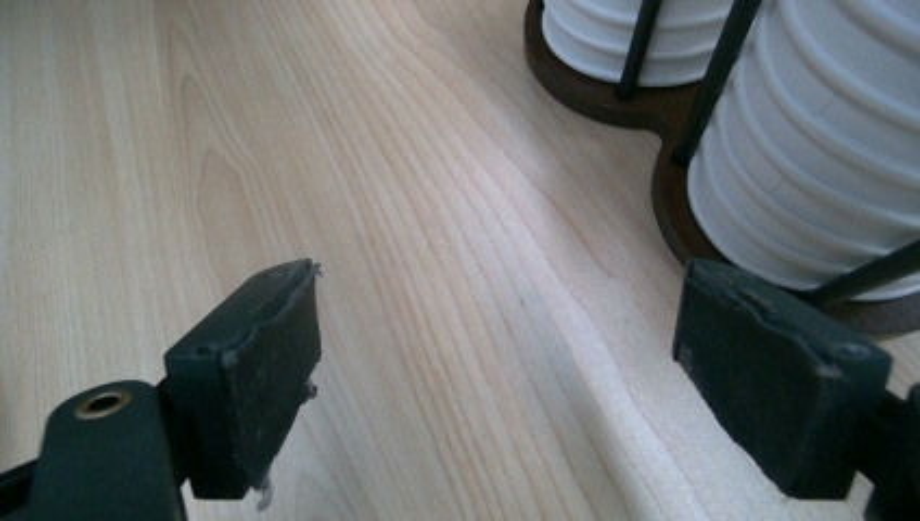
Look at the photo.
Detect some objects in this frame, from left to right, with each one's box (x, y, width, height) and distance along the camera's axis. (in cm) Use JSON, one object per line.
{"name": "brown wooden cup holder", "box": [525, 0, 395, 336], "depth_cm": 18.7}
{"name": "white plastic cup stack", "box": [542, 0, 189, 87], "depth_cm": 18.0}
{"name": "white plastic cup stack", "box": [688, 0, 232, 291], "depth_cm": 11.4}

